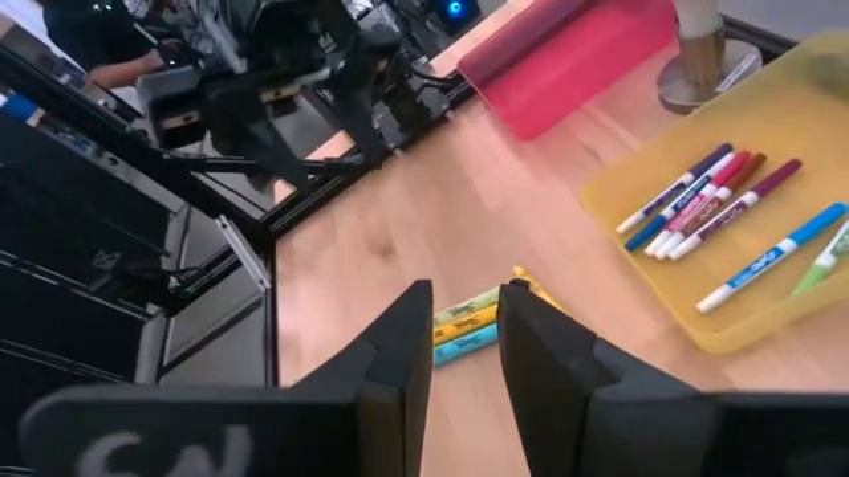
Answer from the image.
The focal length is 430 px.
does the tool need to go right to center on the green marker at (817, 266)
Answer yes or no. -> yes
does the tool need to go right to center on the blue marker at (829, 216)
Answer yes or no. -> yes
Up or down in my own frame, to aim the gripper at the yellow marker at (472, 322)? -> down
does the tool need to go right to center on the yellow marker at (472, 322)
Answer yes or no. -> yes
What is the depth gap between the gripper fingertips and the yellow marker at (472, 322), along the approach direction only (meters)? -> 0.305 m
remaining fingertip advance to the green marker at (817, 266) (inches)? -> 7.9 in
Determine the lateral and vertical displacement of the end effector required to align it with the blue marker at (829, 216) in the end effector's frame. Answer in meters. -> 0.315 m to the right, then 0.046 m down
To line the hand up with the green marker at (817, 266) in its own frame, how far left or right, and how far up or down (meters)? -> 0.294 m to the right, then 0.078 m down
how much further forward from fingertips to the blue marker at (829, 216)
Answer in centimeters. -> 22.6 cm
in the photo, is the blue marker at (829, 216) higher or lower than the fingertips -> higher
